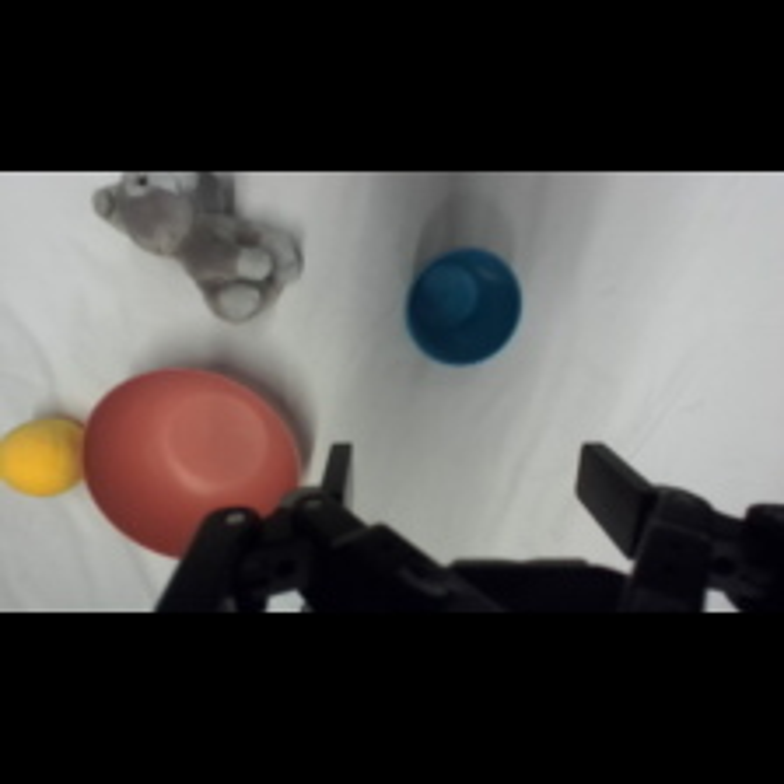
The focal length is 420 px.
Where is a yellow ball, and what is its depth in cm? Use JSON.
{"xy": [43, 460], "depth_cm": 35.0}
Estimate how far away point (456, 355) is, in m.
0.313
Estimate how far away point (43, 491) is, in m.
0.359
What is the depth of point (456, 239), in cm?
34.8
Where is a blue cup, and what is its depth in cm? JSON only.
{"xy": [463, 306], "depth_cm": 36.2}
